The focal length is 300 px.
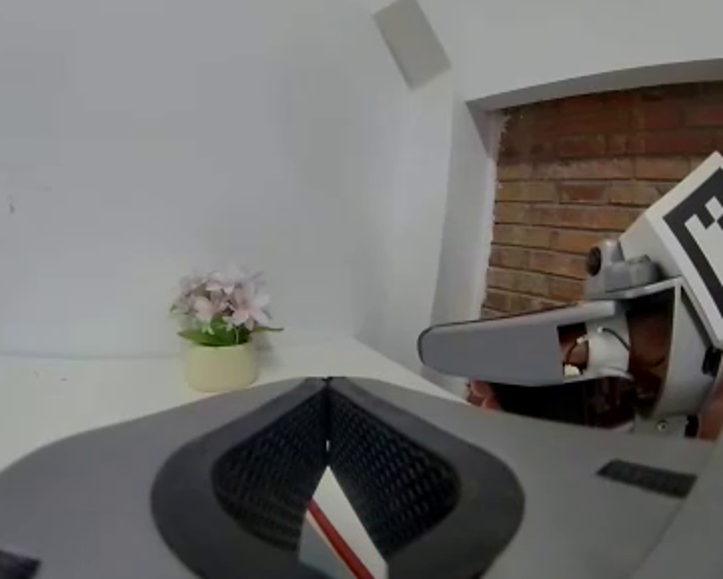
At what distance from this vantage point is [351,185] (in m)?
0.724

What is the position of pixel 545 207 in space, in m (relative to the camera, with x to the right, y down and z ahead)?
(0.493, -0.197, 0.728)

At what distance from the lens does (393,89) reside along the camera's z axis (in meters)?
0.737

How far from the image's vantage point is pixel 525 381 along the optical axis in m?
0.143

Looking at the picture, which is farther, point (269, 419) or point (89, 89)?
point (89, 89)

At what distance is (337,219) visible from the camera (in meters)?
0.721

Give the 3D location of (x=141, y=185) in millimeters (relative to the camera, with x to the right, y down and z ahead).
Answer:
(-393, -172, 434)

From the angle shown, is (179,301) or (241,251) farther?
(241,251)

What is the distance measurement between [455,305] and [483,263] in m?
0.153

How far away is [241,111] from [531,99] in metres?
0.715

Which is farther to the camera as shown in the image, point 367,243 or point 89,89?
point 367,243

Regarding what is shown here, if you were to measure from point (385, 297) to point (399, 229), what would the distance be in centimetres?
20.0

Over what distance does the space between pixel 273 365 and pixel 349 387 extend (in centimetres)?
55.4

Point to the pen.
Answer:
(349, 551)

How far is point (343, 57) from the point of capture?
0.615 metres

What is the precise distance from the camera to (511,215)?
80.1 cm

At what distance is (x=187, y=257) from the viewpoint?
20.59 inches

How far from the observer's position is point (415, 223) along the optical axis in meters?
0.799
